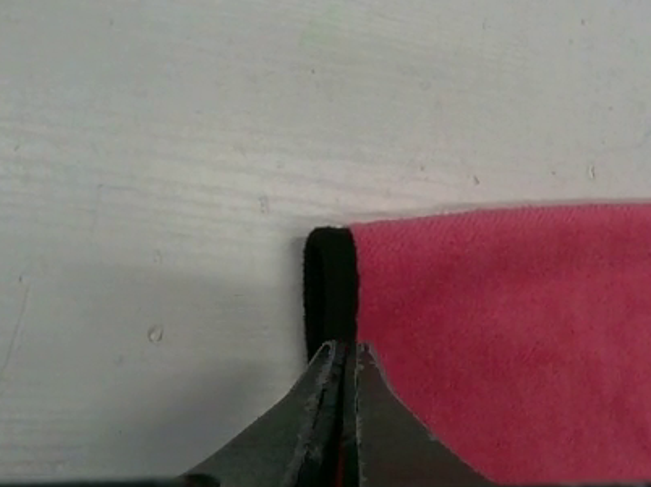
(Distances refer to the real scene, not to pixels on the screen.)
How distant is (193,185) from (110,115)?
1.11 inches

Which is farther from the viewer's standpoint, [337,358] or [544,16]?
[544,16]

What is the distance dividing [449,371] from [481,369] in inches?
0.46

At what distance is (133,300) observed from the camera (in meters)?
0.17

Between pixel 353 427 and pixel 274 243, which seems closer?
pixel 353 427

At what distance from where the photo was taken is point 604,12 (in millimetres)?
233

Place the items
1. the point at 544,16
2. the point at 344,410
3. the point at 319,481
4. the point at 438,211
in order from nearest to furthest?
the point at 319,481 < the point at 344,410 < the point at 438,211 < the point at 544,16

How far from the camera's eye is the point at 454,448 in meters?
0.19

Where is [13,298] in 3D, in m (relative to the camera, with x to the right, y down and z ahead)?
(-0.078, 0.014, 0.165)

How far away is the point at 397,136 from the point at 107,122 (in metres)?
0.09

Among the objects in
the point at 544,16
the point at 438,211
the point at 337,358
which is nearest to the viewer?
the point at 337,358

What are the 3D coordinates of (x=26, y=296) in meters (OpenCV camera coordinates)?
(-0.075, 0.014, 0.166)

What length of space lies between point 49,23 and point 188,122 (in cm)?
4.3

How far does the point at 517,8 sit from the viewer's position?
0.22m

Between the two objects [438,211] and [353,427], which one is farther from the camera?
[438,211]

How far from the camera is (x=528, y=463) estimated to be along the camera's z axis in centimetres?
19.6

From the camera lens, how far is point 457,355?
19.2 cm

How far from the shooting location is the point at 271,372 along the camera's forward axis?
0.599 feet

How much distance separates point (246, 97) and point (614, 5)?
151mm

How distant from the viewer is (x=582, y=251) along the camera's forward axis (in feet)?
0.68

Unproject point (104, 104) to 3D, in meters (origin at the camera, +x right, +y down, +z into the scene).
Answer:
(-0.059, -0.037, 0.175)

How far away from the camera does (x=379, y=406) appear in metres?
0.10
